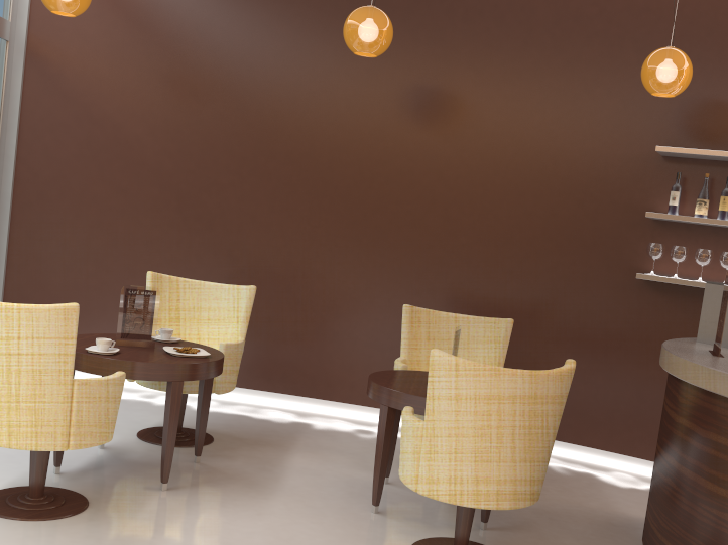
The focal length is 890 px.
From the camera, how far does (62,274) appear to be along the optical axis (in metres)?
7.07

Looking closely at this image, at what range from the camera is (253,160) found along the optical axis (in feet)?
22.8

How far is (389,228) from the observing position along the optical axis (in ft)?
22.4

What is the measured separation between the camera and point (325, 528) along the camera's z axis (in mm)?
4380

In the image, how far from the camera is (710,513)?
3.69m

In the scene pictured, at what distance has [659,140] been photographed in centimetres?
620

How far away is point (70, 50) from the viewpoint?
22.9ft

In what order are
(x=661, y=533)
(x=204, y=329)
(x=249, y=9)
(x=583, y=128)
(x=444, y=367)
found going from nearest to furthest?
(x=444, y=367) → (x=661, y=533) → (x=204, y=329) → (x=583, y=128) → (x=249, y=9)

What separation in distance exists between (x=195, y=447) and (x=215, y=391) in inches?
16.7

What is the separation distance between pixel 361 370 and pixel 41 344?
3.36 metres

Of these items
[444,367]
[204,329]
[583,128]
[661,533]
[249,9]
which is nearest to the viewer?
[444,367]

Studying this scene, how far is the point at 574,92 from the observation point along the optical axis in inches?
253

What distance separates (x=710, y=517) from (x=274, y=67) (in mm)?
4637

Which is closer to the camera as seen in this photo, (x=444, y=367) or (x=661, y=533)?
(x=444, y=367)

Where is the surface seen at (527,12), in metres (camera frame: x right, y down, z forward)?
(1.20, -1.89, 6.53)

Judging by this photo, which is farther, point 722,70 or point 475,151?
point 475,151

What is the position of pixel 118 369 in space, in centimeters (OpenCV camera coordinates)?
(-123, 49, 452)

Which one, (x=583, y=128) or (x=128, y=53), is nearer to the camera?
(x=583, y=128)

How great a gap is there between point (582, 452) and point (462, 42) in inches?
125

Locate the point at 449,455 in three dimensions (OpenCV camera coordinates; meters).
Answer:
(0.37, 0.80, 3.84)

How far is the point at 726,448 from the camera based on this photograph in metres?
3.64

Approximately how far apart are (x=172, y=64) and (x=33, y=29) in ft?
3.55

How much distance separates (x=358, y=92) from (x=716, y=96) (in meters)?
2.57
